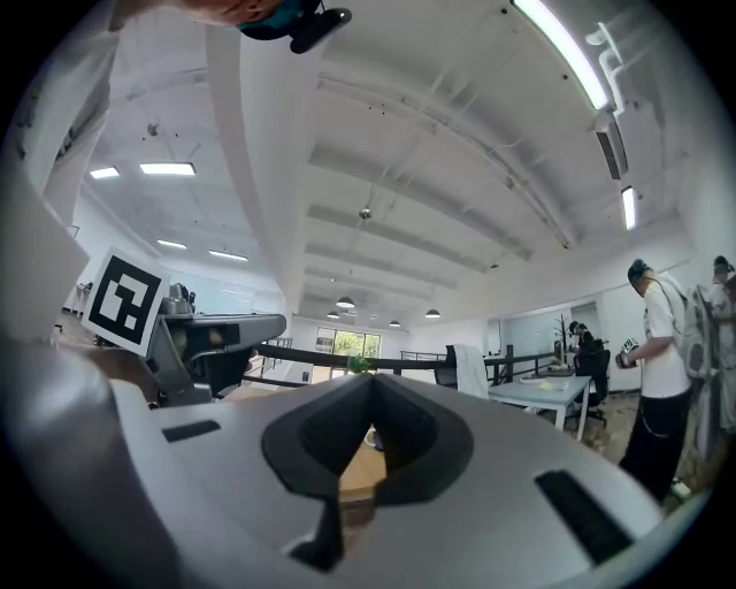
The surface at column 423, row 157 has a depth from the camera of 2.09 meters.
Between the surface at column 439, row 250 and the surface at column 476, row 171, the lens is nearest to the surface at column 476, row 171.
The surface at column 238, row 396 lies at roughly 0.64 meters from the camera.
The camera is separated from the surface at column 386, row 264 by 5.48 meters.
